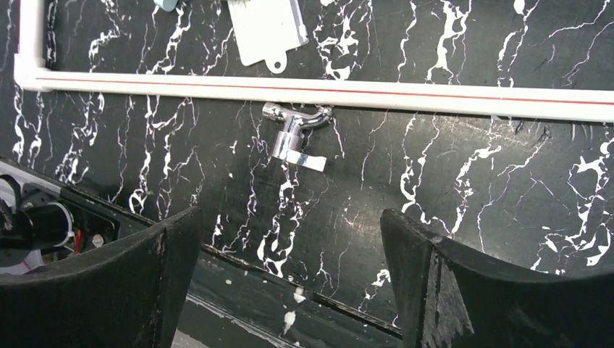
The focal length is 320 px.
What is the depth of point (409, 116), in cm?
31.4
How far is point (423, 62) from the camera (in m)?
0.31
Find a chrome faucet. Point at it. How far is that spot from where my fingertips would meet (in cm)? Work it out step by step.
Where the fingertips would meet: pixel (290, 214), depth ≈ 14.9 cm
Chrome faucet: pixel (299, 121), depth ≈ 33.6 cm
Forward = object depth − fingertip depth = 33.6 − 14.9 = 18.7 cm
Right of the fingertips ≈ -0.1 cm
Down from the fingertips ≈ -7.7 cm
Distance = √(forward² + right² + down²) = √(18.7² + (-0.1)² + (-7.7)²) = 20.2 cm
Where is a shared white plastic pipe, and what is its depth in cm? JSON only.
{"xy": [536, 103], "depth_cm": 26.9}
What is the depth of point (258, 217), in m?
0.37
